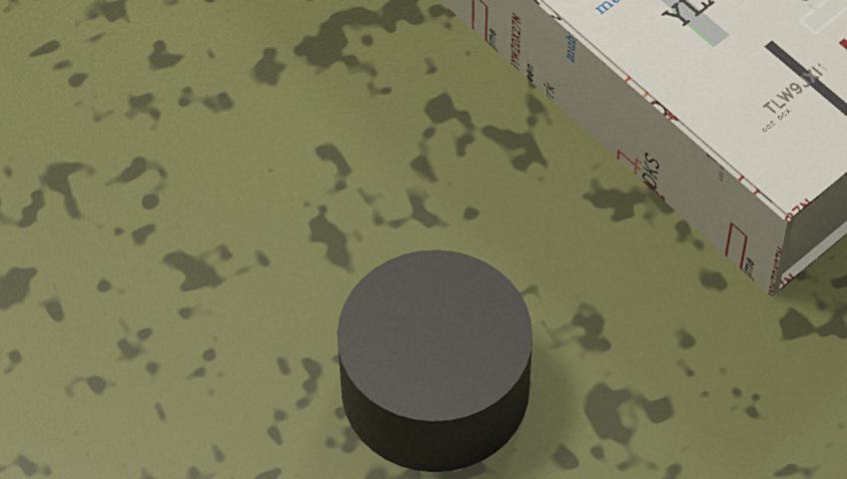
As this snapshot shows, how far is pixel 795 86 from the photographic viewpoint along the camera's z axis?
0.555 metres

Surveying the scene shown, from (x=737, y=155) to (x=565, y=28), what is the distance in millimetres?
46

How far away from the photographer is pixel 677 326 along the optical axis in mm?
562

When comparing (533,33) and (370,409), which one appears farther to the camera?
(533,33)

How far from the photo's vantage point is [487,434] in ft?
1.762

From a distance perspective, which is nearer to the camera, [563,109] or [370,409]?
[370,409]

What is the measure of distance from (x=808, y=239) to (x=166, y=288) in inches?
5.27

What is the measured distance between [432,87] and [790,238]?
0.089 metres

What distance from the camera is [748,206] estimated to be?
548mm

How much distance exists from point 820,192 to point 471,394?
8.1 cm

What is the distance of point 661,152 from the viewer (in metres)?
0.564

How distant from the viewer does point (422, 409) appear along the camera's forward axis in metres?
0.527

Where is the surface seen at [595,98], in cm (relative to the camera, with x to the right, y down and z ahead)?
(3.6, -3.0, 57.3)

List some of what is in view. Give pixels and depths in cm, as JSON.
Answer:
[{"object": "cap", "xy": [434, 360], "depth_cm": 53.2}]

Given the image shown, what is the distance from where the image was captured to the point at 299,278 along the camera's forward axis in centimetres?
56.8

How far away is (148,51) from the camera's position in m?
0.598

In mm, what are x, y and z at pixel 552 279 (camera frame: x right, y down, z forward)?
(27, 8, 568)
